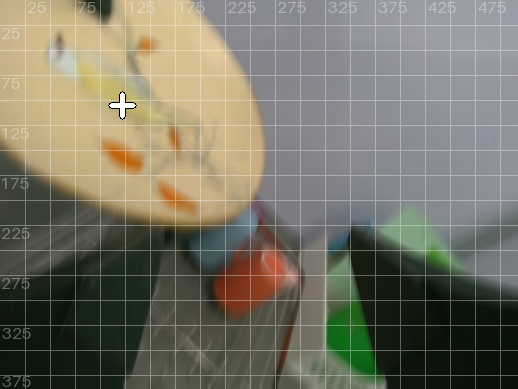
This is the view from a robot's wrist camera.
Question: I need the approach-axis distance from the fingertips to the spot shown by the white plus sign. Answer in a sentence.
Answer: Moving straight along its axis, the tool tip reaches the level of the spot shown by the white plus sign after 3.6 inches.

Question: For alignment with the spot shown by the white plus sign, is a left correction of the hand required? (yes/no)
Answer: Yes

